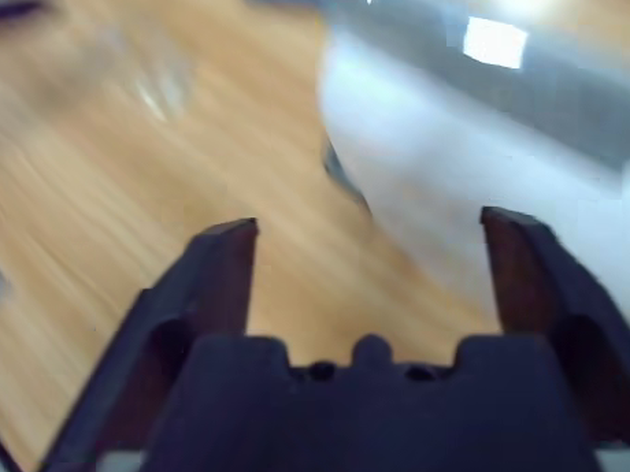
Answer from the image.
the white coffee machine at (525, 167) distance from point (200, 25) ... 51.0 cm.
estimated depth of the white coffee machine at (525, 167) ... 15.9 cm.
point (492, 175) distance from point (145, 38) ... 54.0 cm.
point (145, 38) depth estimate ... 56.1 cm.
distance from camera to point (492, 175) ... 16.9 cm.
